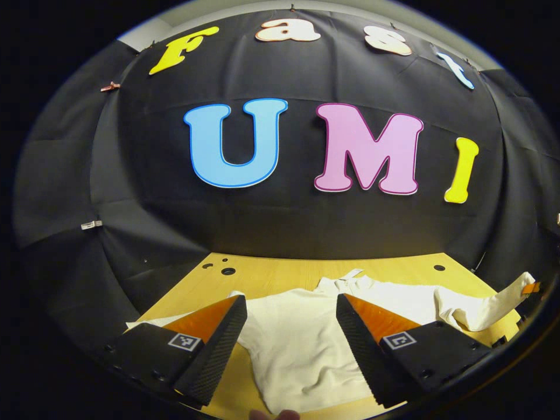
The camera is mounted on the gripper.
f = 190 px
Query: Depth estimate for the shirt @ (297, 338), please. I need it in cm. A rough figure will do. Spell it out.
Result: thirty-two centimetres
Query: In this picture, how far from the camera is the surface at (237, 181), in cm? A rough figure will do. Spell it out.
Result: fifty-seven centimetres
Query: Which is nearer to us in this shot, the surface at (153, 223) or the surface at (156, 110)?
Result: the surface at (156, 110)
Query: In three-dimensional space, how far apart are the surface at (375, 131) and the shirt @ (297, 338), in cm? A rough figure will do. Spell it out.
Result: sixty-five centimetres
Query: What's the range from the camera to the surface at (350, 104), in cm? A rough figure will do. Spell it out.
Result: forty-five centimetres
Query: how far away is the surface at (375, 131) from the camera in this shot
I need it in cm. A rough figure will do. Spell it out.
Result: forty-six centimetres
